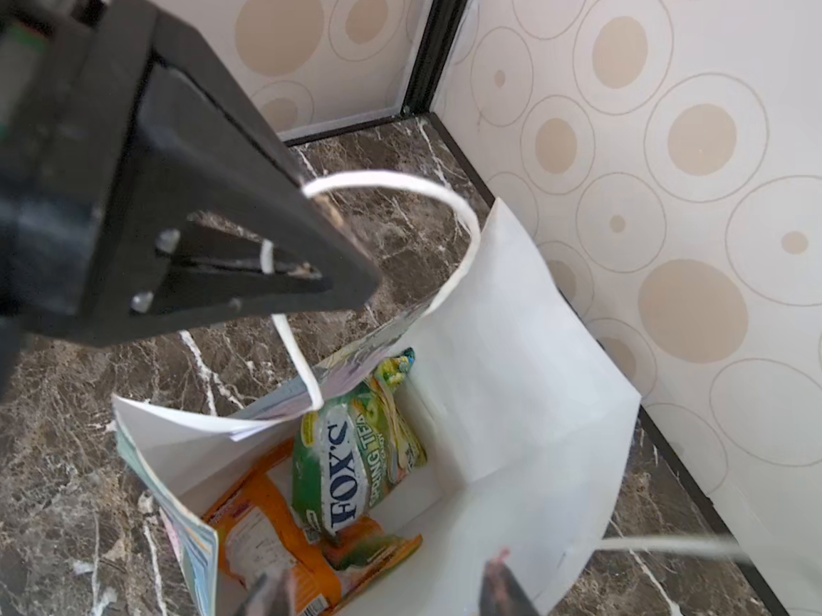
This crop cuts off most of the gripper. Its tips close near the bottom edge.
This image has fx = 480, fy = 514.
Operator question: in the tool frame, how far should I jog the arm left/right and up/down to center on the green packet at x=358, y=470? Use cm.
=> left: 1.9 and down: 15.3
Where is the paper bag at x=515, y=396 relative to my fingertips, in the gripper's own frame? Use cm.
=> right: 7.3, down: 6.8 and forward: 16.1
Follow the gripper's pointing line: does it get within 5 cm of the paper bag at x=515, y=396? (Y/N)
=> N
